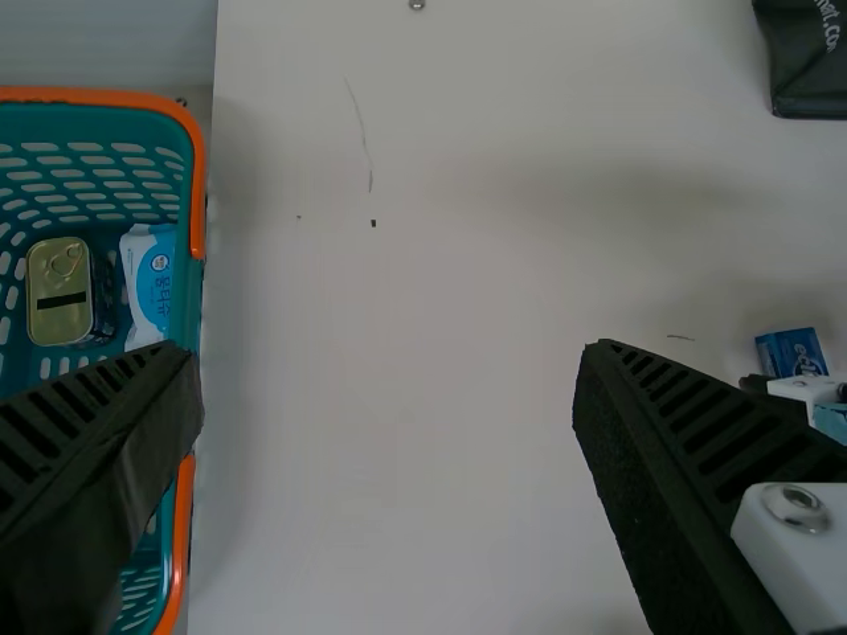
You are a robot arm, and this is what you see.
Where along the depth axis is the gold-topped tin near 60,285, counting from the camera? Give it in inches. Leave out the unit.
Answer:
18.5
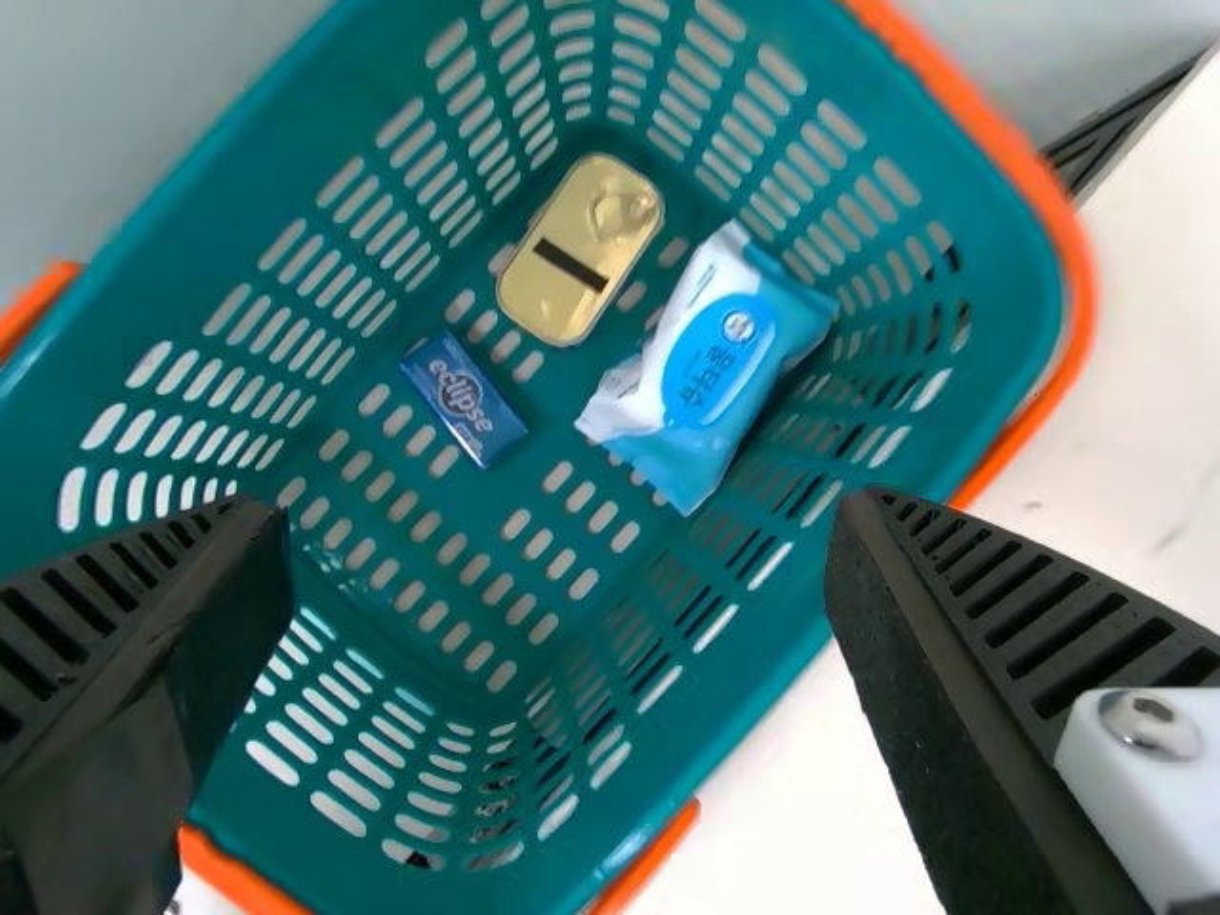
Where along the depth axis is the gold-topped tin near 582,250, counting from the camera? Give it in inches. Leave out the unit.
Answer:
15.6
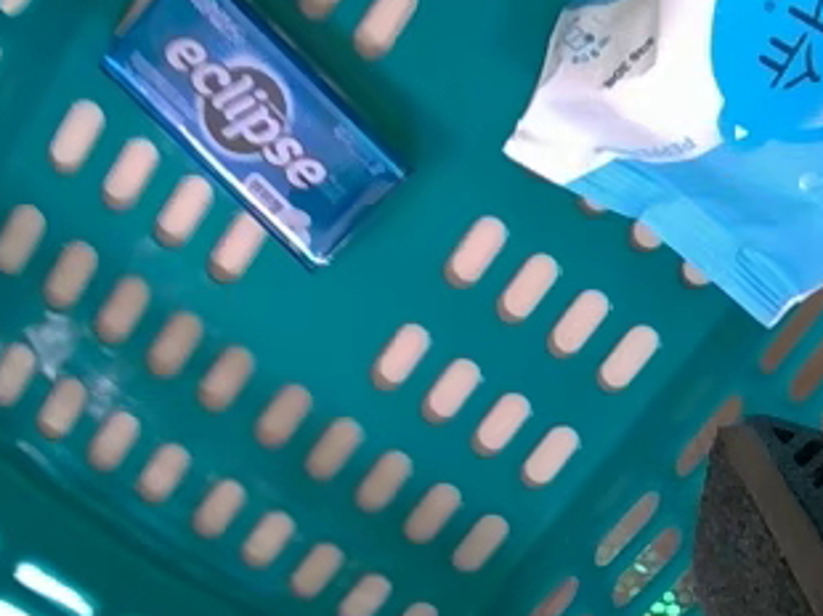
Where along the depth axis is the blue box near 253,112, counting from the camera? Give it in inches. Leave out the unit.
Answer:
10.4
